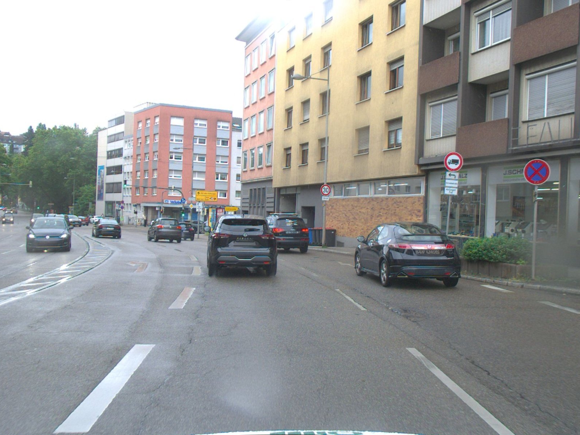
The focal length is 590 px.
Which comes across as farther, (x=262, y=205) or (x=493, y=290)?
(x=262, y=205)

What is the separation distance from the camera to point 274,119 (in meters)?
46.4

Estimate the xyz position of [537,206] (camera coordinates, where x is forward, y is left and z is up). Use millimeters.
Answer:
(31977, -13459, 551)

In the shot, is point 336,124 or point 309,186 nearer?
point 336,124

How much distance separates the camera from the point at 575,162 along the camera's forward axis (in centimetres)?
1872

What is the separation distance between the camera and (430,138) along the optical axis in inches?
1006

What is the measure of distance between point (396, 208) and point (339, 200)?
663cm

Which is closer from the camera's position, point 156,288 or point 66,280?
point 156,288

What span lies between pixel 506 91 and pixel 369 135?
9.09 meters

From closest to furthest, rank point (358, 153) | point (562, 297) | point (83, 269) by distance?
point (562, 297)
point (83, 269)
point (358, 153)

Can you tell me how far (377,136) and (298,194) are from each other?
1322 centimetres

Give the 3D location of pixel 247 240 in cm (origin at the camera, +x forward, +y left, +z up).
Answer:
(1470, 107, -55)

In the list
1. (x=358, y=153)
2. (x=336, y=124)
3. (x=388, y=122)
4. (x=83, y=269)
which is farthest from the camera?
(x=336, y=124)

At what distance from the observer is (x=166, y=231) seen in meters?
39.4

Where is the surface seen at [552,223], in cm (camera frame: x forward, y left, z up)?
(2101, -941, -22)

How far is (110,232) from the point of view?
44.2 metres

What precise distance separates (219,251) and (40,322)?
21.4 feet

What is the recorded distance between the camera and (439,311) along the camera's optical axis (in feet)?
32.4

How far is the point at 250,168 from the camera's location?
5243cm

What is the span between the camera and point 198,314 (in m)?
9.40

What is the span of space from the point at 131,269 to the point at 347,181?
19.3 metres

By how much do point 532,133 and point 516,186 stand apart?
773 centimetres

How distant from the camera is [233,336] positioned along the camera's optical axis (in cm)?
765
